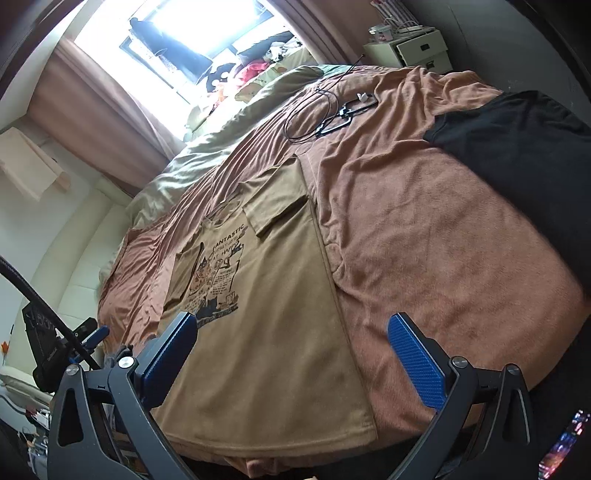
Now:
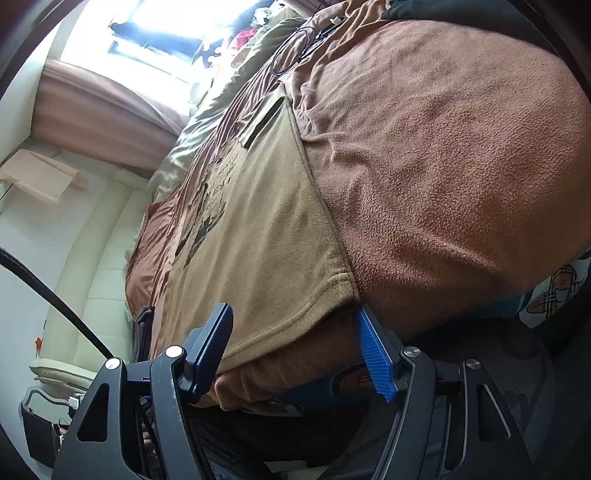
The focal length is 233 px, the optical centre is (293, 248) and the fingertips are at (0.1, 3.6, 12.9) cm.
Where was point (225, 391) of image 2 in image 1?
[255, 468]
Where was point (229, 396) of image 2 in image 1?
[258, 470]
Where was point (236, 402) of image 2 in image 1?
[263, 473]
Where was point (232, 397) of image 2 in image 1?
[260, 470]
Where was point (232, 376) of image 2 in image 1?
[265, 461]
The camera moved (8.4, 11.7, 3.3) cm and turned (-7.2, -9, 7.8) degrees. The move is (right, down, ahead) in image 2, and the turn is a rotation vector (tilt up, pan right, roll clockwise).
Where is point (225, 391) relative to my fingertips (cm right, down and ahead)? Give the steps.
Same point in image 1: (255, 468)
Lens distortion: too large to triangulate
Estimated depth ≈ 16.8 cm
Right of the camera ≈ -5.9 cm
Down from the camera ≈ 12.3 cm
From the fingertips = (right, down, depth) − fingertips = (-5.9, 12.3, 16.8) − (0.1, 3.6, 12.9) = (-6.0, 8.7, 3.9) cm
Would the fingertips close on that exact spot? no
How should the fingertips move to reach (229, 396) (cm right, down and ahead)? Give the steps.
Same point in image 1: (258, 470)
Lens distortion: too large to triangulate
Estimated depth ≈ 16.8 cm
Right of the camera ≈ -5.5 cm
Down from the camera ≈ 12.8 cm
From the fingertips = (right, down, depth) − fingertips = (-5.5, 12.8, 16.8) − (0.1, 3.6, 12.9) = (-5.6, 9.2, 3.9) cm
Would the fingertips close on that exact spot? no
